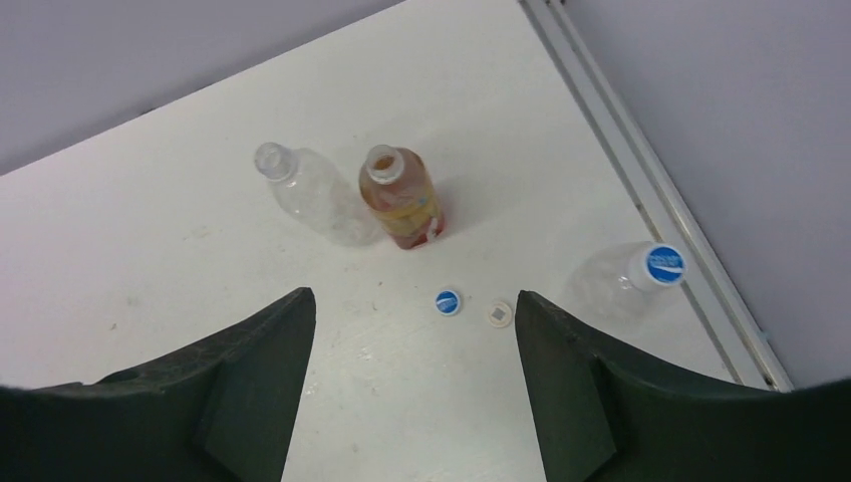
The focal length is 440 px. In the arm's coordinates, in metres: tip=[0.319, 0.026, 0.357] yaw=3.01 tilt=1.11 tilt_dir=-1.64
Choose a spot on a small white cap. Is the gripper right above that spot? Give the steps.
Small white cap: pixel (501, 315)
Where the gripper would land: (456, 327)
Gap right in the image ≈ 0.051 m
Gap up in the image ≈ 0.013 m
Image right, in the arm's axes = (cos(yaw), sin(yaw)) = (cos(3.01), sin(3.01)) = (-0.991, 0.131)
Image up, in the arm's axes = (-sin(yaw), cos(yaw)) = (-0.131, -0.991)
Move = gap right * image right + gap up * image up = 0.051 * (-0.991, 0.131) + 0.013 * (-0.131, -0.991) = (-0.052, -0.006) m
Goal = tip + move = (0.319, 0.026) + (-0.052, -0.006) = (0.267, 0.020) m
Length of the move = sqrt((-0.052)^2 + (-0.006)^2) = 0.052 m
Lined up (within 0.02 m)? 0.052 >= 0.02, so no
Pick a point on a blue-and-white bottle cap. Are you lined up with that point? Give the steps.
Blue-and-white bottle cap: pixel (448, 301)
Where the gripper would land: (456, 327)
Gap right in the image ≈ -0.008 m
Gap up in the image ≈ 0.028 m
Image right, in the arm's axes = (cos(yaw), sin(yaw)) = (cos(3.01), sin(3.01)) = (-0.991, 0.131)
Image up, in the arm's axes = (-sin(yaw), cos(yaw)) = (-0.131, -0.991)
Move = gap right * image right + gap up * image up = -0.008 * (-0.991, 0.131) + 0.028 * (-0.131, -0.991) = (0.004, -0.029) m
Goal = tip + move = (0.319, 0.026) + (0.004, -0.029) = (0.323, -0.003) m
Length of the move = sqrt(0.004^2 + (-0.029)^2) = 0.029 m
Lined up (within 0.02 m)? 0.029 >= 0.02, so no
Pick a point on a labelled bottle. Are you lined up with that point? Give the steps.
Labelled bottle: pixel (397, 190)
Where the gripper would land: (456, 327)
Gap right in the image ≈ -0.042 m
Gap up in the image ≈ 0.112 m
Image right, in the arm's axes = (cos(yaw), sin(yaw)) = (cos(3.01), sin(3.01)) = (-0.991, 0.131)
Image up, in the arm's axes = (-sin(yaw), cos(yaw)) = (-0.131, -0.991)
Move = gap right * image right + gap up * image up = -0.042 * (-0.991, 0.131) + 0.112 * (-0.131, -0.991) = (0.027, -0.116) m
Goal = tip + move = (0.319, 0.026) + (0.027, -0.116) = (0.346, -0.090) m
Length of the move = sqrt(0.027^2 + (-0.116)^2) = 0.119 m
Lined up (within 0.02 m)? 0.119 >= 0.02, so no
